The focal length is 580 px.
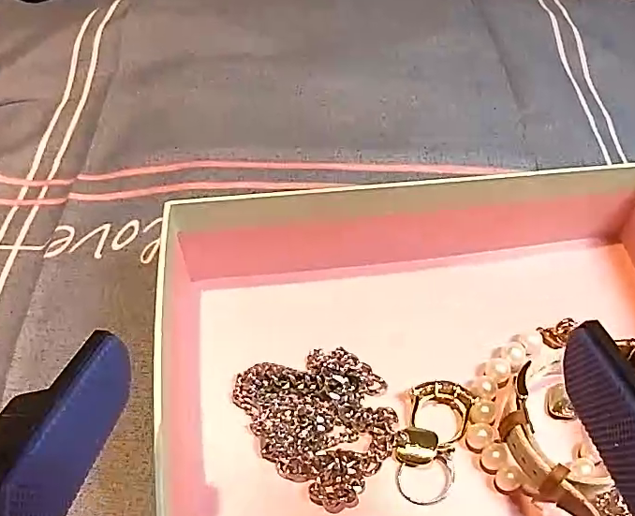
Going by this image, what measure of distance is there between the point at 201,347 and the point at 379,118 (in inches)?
6.03

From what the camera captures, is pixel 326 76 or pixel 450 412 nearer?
pixel 450 412

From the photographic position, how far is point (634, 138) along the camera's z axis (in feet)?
0.93

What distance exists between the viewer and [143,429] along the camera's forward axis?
20.2 centimetres

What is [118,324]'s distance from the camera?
0.754 feet

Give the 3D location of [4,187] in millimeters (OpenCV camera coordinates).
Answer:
(-173, -33, 282)

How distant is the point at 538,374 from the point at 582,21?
266 millimetres

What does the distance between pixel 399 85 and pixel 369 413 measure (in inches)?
7.45

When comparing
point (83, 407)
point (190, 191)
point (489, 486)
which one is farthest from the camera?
point (190, 191)

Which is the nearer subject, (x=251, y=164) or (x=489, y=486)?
(x=489, y=486)

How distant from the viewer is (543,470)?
0.16 m

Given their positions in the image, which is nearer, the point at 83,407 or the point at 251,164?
the point at 83,407

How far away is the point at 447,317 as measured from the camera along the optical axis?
224mm

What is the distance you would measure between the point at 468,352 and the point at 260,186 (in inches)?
4.83

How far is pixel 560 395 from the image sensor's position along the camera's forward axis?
0.20 metres

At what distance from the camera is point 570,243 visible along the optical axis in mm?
243

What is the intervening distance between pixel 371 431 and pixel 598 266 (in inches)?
4.95

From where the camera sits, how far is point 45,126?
1.008ft

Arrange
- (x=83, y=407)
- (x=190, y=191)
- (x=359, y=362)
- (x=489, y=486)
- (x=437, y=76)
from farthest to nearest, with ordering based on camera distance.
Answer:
(x=437, y=76) → (x=190, y=191) → (x=359, y=362) → (x=489, y=486) → (x=83, y=407)

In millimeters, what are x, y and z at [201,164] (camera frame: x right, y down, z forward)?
(-58, -46, 280)

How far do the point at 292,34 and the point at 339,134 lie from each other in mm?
98

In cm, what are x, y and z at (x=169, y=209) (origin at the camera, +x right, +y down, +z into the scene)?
(-5.1, -1.6, 19.6)

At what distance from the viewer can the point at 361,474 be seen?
0.619 feet
